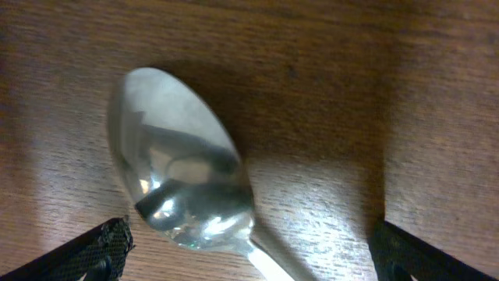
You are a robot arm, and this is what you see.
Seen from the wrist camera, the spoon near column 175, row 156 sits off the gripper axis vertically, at 31 millimeters up.
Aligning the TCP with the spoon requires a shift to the left.
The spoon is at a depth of 84 millimeters.
